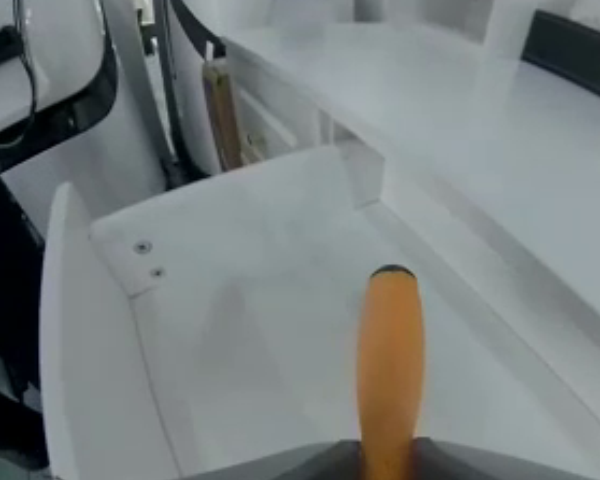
How far from the open white drawer at [205, 289] is the point at [590, 54]? Measure in mm. -> 664 millimetres
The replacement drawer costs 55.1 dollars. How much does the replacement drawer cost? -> The replacement drawer costs 55.1 dollars.
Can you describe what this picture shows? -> A smooth, elongated object with a dark tip is held by a gripper above an open, empty drawer beside a countertop.
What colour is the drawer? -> White
